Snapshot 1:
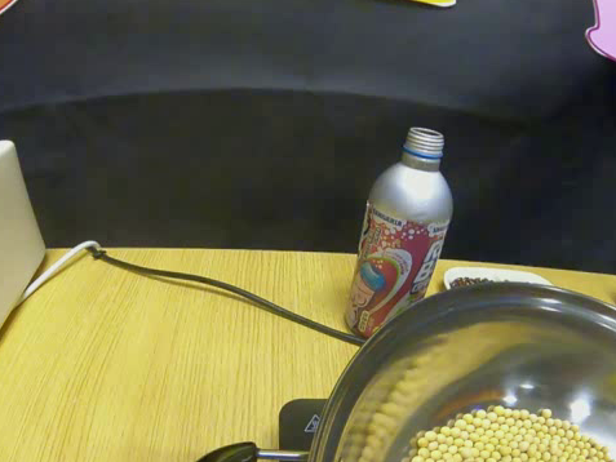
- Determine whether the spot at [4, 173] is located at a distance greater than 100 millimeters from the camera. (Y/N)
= Y
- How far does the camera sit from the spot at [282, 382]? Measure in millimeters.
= 276
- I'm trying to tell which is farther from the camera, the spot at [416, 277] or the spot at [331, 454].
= spot at [416, 277]
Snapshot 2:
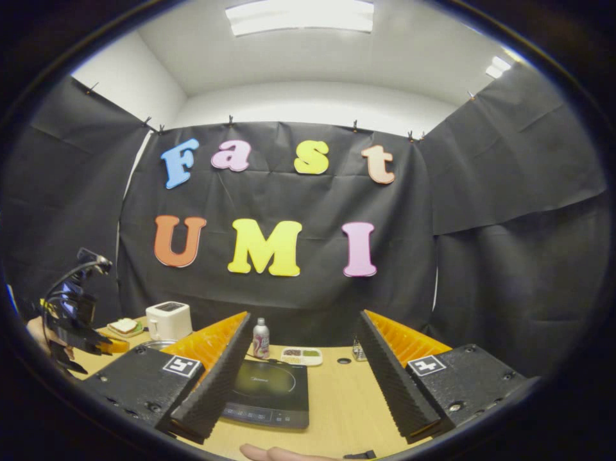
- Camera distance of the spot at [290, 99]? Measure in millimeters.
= 2019
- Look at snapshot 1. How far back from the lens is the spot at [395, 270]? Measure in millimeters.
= 293
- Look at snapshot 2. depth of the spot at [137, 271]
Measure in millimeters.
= 884
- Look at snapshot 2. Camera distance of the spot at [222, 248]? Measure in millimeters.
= 997
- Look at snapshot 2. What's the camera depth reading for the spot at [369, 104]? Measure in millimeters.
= 2001
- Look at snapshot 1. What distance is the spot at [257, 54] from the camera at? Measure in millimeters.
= 450
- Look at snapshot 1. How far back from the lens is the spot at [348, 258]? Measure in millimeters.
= 448
